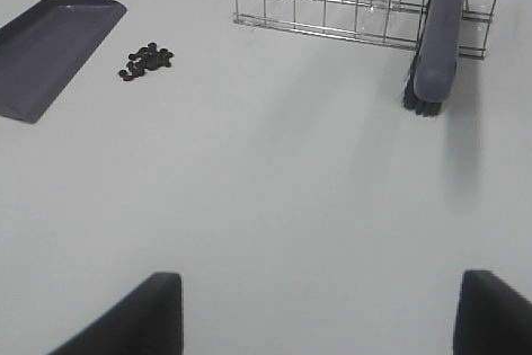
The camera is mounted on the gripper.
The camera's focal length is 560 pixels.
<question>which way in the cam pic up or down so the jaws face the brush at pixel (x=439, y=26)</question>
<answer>Up.</answer>
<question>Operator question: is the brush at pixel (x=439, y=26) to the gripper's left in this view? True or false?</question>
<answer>False.</answer>
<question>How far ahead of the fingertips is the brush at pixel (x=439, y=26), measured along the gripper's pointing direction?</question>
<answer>379 millimetres.</answer>
